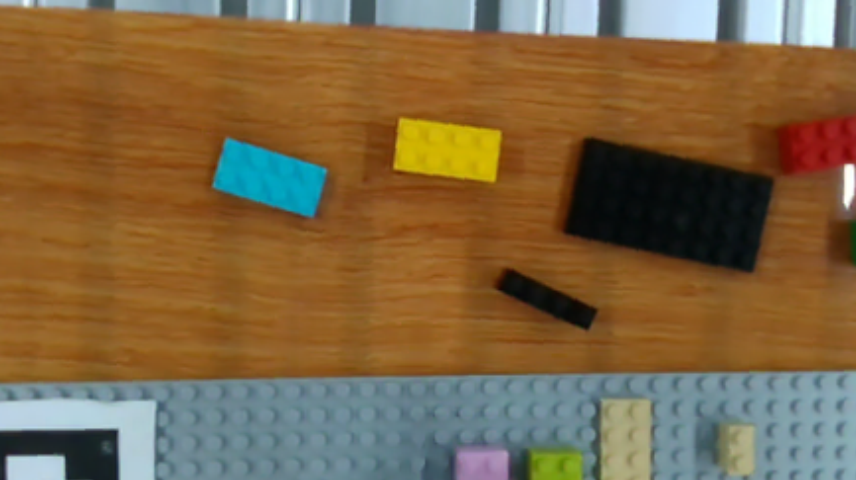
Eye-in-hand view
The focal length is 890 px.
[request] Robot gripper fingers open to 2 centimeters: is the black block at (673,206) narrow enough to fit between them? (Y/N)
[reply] N
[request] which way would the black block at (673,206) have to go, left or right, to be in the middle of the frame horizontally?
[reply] left
